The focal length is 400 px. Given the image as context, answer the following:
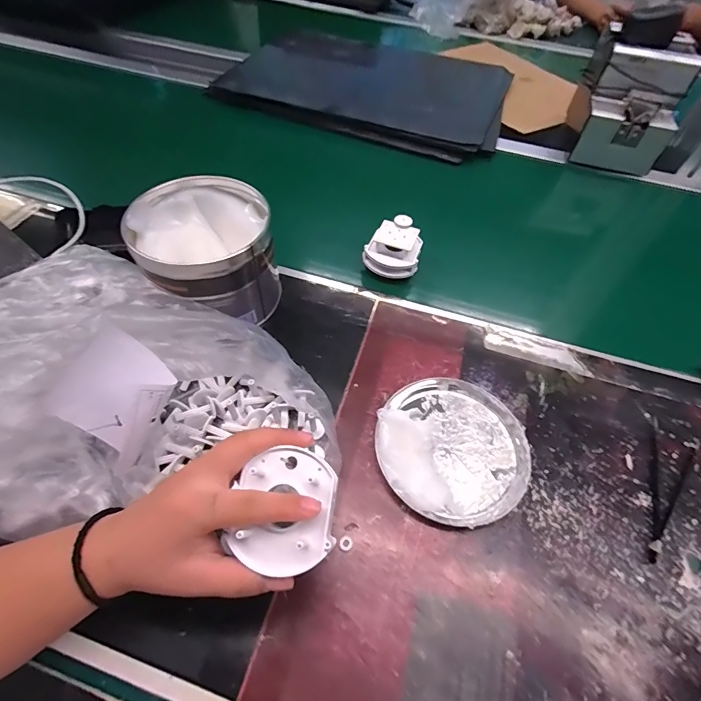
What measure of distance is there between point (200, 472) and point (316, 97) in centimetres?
70.1

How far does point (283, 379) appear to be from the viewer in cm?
36.3

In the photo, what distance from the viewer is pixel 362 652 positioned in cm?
26.6

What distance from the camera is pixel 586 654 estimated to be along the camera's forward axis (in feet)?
0.89

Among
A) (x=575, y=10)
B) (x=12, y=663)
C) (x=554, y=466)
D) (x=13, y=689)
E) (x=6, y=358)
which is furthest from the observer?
(x=575, y=10)

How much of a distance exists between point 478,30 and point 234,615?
4.360ft

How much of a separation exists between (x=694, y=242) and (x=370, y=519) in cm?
79.1

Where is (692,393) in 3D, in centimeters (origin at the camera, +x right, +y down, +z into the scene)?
(34.2, 4.3, 40.0)

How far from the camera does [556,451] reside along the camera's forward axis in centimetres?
35.6

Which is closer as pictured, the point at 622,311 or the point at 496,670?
the point at 496,670

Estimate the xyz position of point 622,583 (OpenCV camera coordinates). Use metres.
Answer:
(0.202, 0.173, 0.298)

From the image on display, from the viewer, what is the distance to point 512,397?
0.39 metres

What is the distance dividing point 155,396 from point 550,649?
1.063 ft

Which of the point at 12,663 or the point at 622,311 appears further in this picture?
the point at 622,311

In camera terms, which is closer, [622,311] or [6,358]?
[6,358]

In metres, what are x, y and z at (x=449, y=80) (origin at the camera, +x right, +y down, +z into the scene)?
(0.210, -0.573, 0.850)

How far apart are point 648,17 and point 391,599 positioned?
0.80 meters

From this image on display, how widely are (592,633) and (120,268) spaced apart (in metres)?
0.48

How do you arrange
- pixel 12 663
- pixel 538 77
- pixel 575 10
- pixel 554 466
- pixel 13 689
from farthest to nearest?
pixel 575 10 → pixel 538 77 → pixel 13 689 → pixel 554 466 → pixel 12 663

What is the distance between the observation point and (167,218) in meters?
0.40

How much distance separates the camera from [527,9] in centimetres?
102.9

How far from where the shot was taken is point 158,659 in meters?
0.26

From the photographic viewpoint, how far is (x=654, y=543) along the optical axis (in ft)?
1.02
